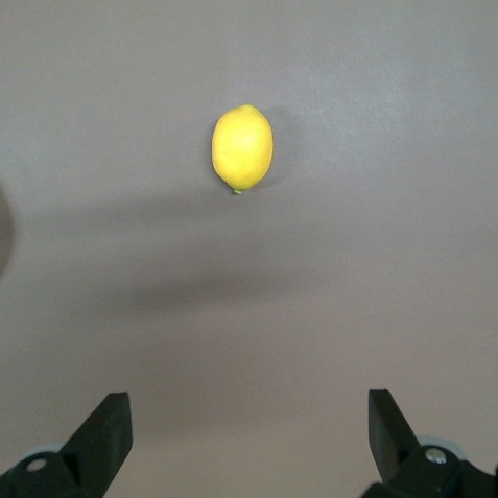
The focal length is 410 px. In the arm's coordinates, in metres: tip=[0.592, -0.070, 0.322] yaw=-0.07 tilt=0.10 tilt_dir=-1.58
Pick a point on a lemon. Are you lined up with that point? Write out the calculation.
Lemon: at (243, 145)
Spot straight below the gripper: (263, 241)
Error right in the image ≈ -0.017 m
Error up in the image ≈ 0.108 m
Image right, in the arm's axes = (cos(yaw), sin(yaw)) = (cos(-0.07), sin(-0.07)) = (0.998, -0.070)
Image up, in the arm's axes = (-sin(yaw), cos(yaw)) = (0.070, 0.998)
Move = error right · image right + error up · image up = -0.017 · (0.998, -0.070) + 0.108 · (0.070, 0.998) = (-0.009, 0.109) m
New position = tip + move = (0.592, -0.070) + (-0.009, 0.109) = (0.583, 0.039) m
Length of the move = √((-0.009)² + 0.109²) = 0.109 m
Lined up (within 0.02 m)? 0.109 ≥ 0.02, so no
